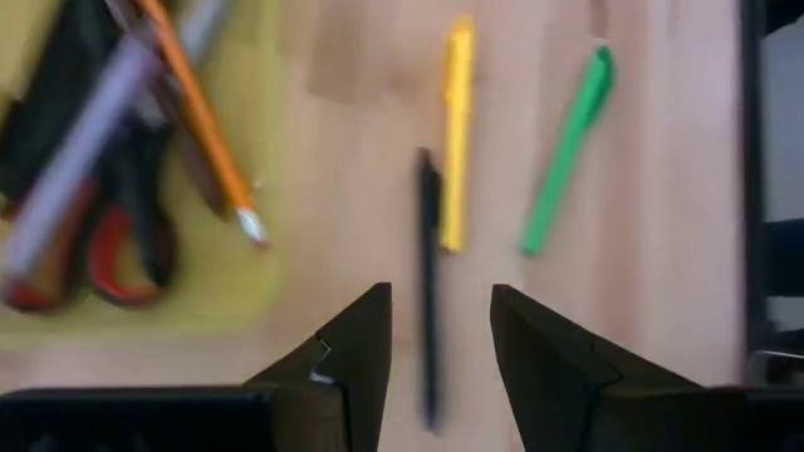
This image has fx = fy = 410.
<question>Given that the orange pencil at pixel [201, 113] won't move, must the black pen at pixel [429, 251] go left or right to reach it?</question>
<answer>left</answer>
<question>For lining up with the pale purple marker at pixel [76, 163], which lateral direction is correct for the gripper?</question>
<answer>left</answer>
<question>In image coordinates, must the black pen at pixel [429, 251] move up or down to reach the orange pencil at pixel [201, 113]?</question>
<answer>up</answer>
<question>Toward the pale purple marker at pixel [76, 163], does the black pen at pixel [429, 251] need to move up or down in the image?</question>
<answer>up</answer>
